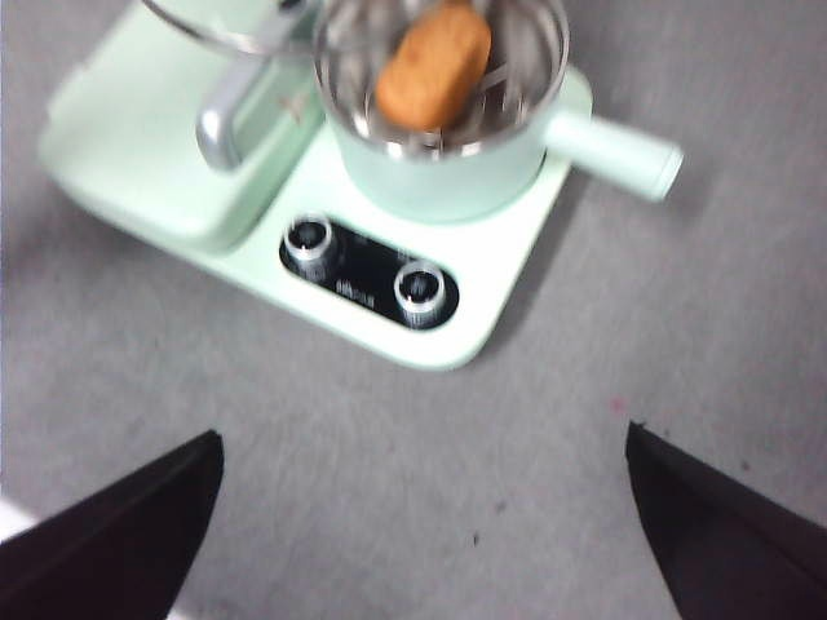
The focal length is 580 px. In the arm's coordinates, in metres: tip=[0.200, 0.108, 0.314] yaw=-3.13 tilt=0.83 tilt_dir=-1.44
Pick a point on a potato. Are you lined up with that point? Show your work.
Potato: pixel (433, 66)
Where the gripper would land if lowered straight down: (476, 544)
Error right in the image ≈ -0.011 m
Error up in the image ≈ 0.257 m
Image right, in the arm's axes = (cos(yaw), sin(yaw)) = (cos(-3.13), sin(-3.13)) = (-1.000, -0.012)
Image up, in the arm's axes = (-sin(yaw), cos(yaw)) = (0.012, -1.000)
Move = error right · image right + error up · image up = -0.011 · (-1.000, -0.012) + 0.257 · (0.012, -1.000) = (0.014, -0.257) m
New position = tip + move = (0.200, 0.108) + (0.014, -0.257) = (0.214, -0.149) m
Distance to move = √(0.014² + (-0.257)²) = 0.257 m
Lined up (within 0.02 m)? 0.257 ≥ 0.02, so no
